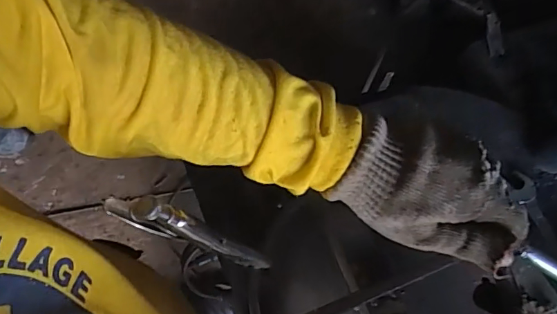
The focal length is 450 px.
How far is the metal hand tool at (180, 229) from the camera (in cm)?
31.8
